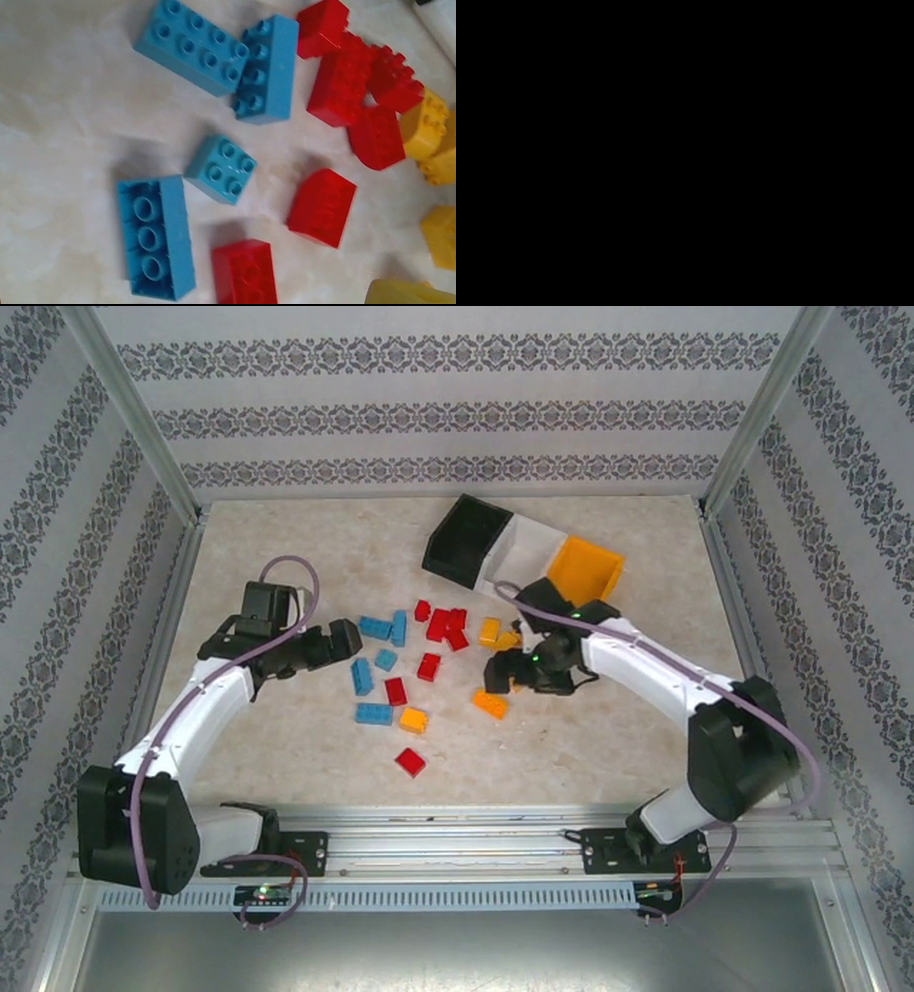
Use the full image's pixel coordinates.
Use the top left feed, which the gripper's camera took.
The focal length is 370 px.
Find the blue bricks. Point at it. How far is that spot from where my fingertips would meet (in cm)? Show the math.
Where the fingertips would meet: pixel (182, 294), depth ≈ 9.4 cm
Blue bricks: pixel (157, 246), depth ≈ 19.2 cm
Ahead = object depth − fingertip depth = 19.2 − 9.4 = 9.8 cm
Right of the fingertips ≈ -1.2 cm
Down from the fingertips ≈ 1.1 cm
Distance = √(ahead² + right² + down²) = √(9.8² + (-1.2)² + 1.1²) = 9.9 cm
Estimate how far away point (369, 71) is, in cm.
27.0
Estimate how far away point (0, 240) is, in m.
0.18
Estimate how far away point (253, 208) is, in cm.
25.1
